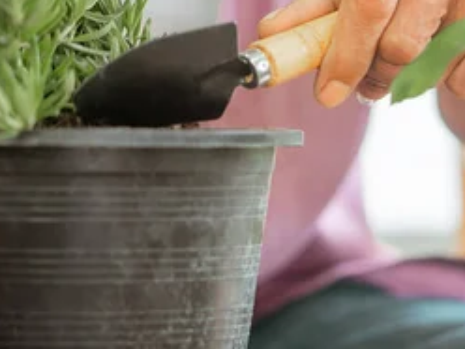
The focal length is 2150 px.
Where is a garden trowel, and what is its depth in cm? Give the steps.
Location: (197, 74)
Edge pixels: (75, 106), (330, 38)
Apparent size = sqrt((330 - 75)^2 + (106 - 38)^2) = 264 px
True size ≈ 15.0 cm
Distance = focal length * true size / apparent size = 2150 * 15.0 / 264 = 122.2 cm
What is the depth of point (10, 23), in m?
1.145
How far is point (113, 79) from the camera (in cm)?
119.0
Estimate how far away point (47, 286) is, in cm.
116.6
